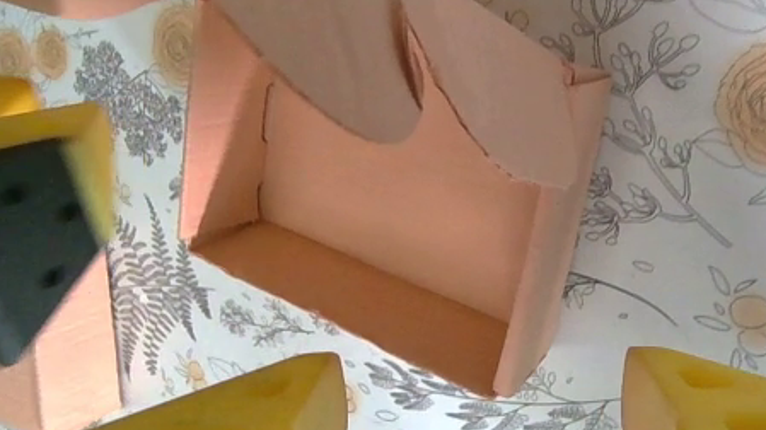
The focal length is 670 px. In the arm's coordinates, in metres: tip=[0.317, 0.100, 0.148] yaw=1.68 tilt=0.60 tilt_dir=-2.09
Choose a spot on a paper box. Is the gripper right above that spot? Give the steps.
Paper box: pixel (446, 217)
Spot straight below the gripper: (684, 197)
Error right in the image ~ -0.086 m
Error up in the image ~ -0.014 m
Image right, in the arm's axes = (cos(yaw), sin(yaw)) = (cos(1.68), sin(1.68)) = (-0.109, 0.994)
Image up, in the arm's axes = (-sin(yaw), cos(yaw)) = (-0.994, -0.109)
Move = error right * image right + error up * image up = -0.086 * (-0.109, 0.994) + (-0.014) * (-0.994, -0.109) = (0.023, -0.084) m
Goal = tip + move = (0.317, 0.100) + (0.023, -0.084) = (0.340, 0.016) m
Length of the move = sqrt(0.023**2 + (-0.084)**2) = 0.087 m
Lined up (within 0.02 m)? 0.087 >= 0.02, so no
